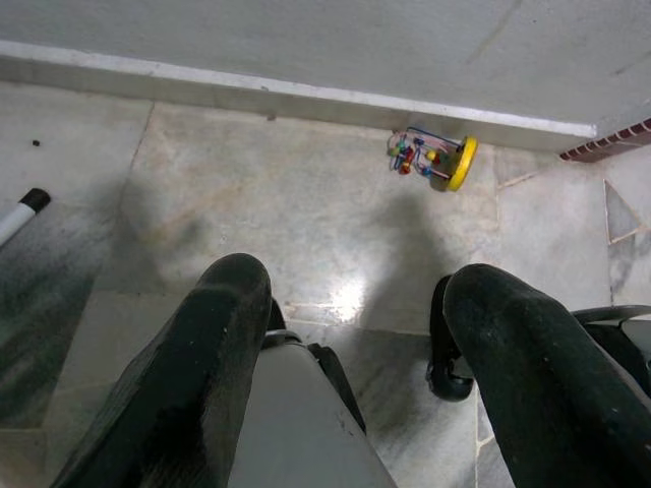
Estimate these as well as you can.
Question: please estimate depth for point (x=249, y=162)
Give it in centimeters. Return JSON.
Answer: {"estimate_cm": 63.7}

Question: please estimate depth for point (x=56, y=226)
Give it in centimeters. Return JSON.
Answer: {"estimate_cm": 59.2}

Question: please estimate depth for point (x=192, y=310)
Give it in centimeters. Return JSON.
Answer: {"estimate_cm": 7.0}

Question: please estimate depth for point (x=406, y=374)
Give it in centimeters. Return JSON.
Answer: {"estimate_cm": 63.6}

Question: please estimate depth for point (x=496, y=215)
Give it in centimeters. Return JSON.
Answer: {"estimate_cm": 68.0}

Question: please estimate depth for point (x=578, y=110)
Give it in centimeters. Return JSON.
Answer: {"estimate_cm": 57.1}

